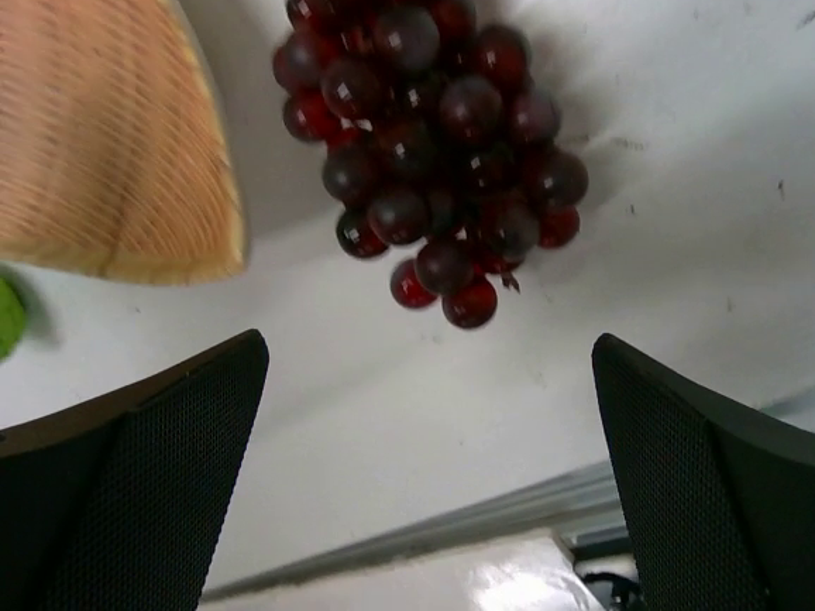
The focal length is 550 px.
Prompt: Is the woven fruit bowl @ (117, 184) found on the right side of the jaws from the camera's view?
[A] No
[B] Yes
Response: A

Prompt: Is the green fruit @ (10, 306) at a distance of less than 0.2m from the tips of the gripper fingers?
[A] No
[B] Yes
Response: A

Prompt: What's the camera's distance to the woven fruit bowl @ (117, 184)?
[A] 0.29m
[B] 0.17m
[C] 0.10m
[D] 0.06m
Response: A

